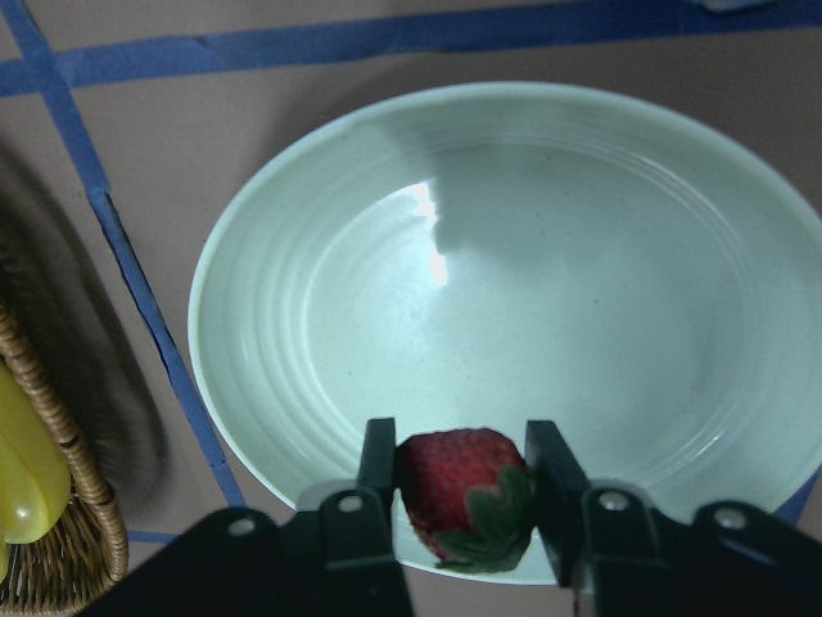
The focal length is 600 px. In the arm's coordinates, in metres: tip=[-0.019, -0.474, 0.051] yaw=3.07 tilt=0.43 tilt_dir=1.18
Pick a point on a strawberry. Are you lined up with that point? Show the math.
Strawberry: pixel (464, 482)
Where the gripper would land: (464, 452)
Gap right in the image ≈ 0.002 m
Gap up in the image ≈ 0.021 m (measured parallel to the ground, though from here the point appears below the landing spot)
Image right, in the arm's axes = (cos(yaw), sin(yaw)) = (cos(3.07), sin(3.07)) = (-0.997, 0.072)
Image up, in the arm's axes = (-sin(yaw), cos(yaw)) = (-0.072, -0.997)
Move = gap right × image right + gap up × image up = 0.002 × (-0.997, 0.072) + 0.021 × (-0.072, -0.997) = (-0.004, -0.021) m
Goal = tip + move = (-0.019, -0.474) + (-0.004, -0.021) = (-0.023, -0.495) m
Length of the move = √((-0.004)² + (-0.021)²) = 0.021 m
Lined up (within 0.02 m)? 0.021 ≥ 0.02, so no
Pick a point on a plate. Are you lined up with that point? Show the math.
Plate: pixel (501, 253)
Where the gripper would land: (464, 452)
Gap right in the image ≈ 0.005 m
Gap up in the image ≈ 0.035 m
Image right, in the arm's axes = (cos(yaw), sin(yaw)) = (cos(3.07), sin(3.07)) = (-0.997, 0.072)
Image up, in the arm's axes = (-sin(yaw), cos(yaw)) = (-0.072, -0.997)
Move = gap right × image right + gap up × image up = 0.005 × (-0.997, 0.072) + 0.035 × (-0.072, -0.997) = (-0.008, -0.035) m
Goal = tip + move = (-0.019, -0.474) + (-0.008, -0.035) = (-0.027, -0.509) m
Length of the move = √((-0.008)² + (-0.035)²) = 0.036 m
Lined up (within 0.02 m)? 0.036 ≥ 0.02, so no
